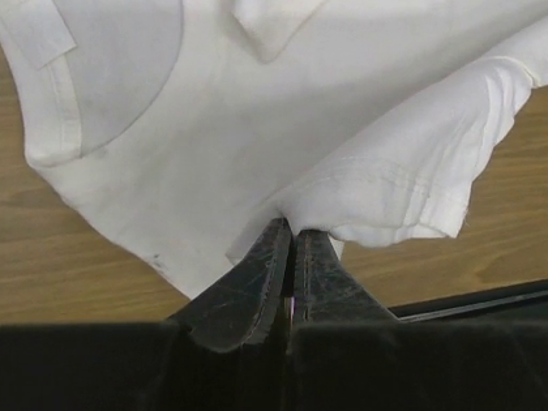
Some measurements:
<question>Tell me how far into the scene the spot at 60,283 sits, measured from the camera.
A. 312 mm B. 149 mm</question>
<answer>A. 312 mm</answer>
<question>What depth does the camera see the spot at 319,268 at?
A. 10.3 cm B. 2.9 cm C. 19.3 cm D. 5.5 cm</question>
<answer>A. 10.3 cm</answer>
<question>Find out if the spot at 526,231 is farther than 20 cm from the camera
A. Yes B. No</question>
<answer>A. Yes</answer>
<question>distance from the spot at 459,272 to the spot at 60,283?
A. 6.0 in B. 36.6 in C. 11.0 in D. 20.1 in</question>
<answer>C. 11.0 in</answer>
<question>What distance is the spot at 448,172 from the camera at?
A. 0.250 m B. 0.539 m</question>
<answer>A. 0.250 m</answer>
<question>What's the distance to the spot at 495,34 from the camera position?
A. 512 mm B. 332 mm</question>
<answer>B. 332 mm</answer>
